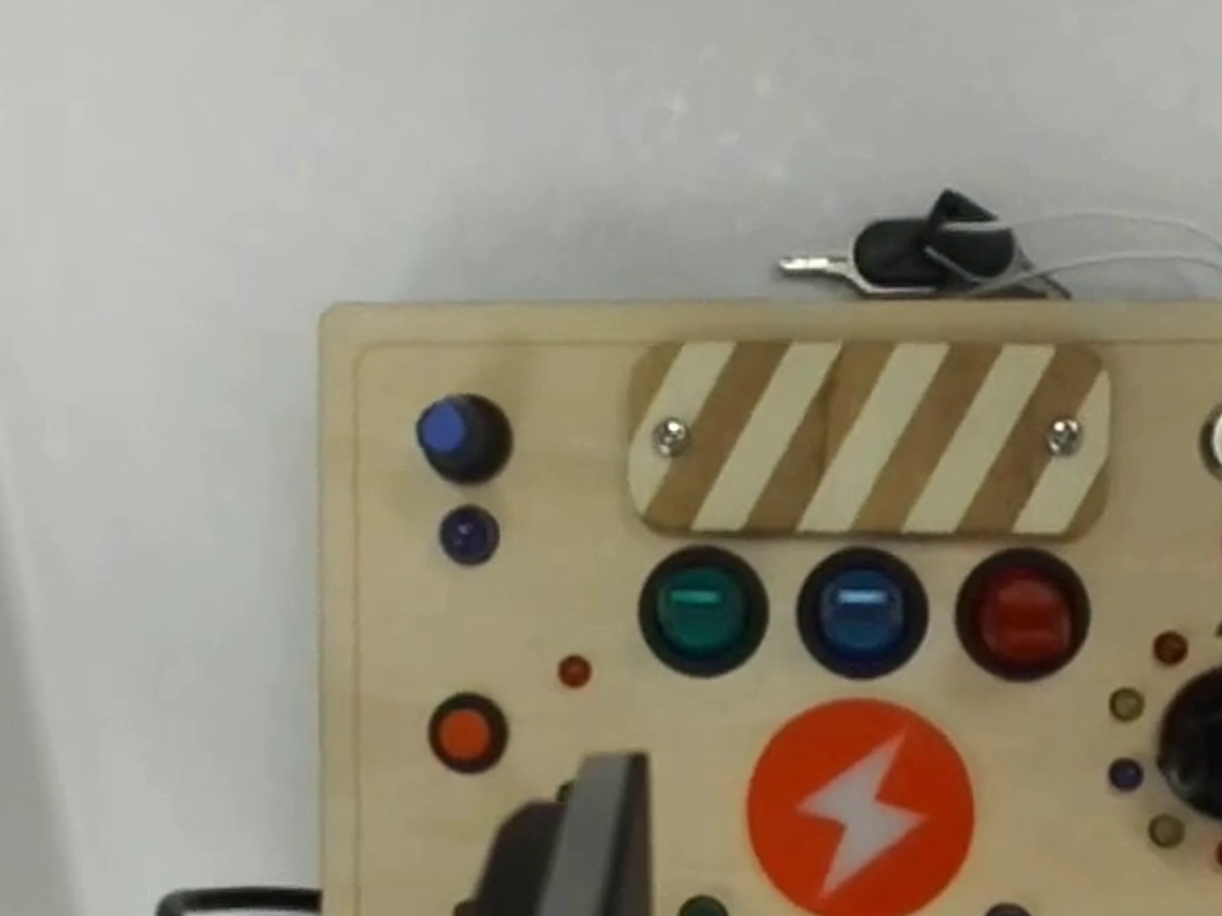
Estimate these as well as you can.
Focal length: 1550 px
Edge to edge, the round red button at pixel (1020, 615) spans 2.2cm.
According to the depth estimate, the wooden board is 26.9cm from the camera.
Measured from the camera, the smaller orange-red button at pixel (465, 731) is 27.4cm away.
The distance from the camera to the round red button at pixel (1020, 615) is 26.1cm.
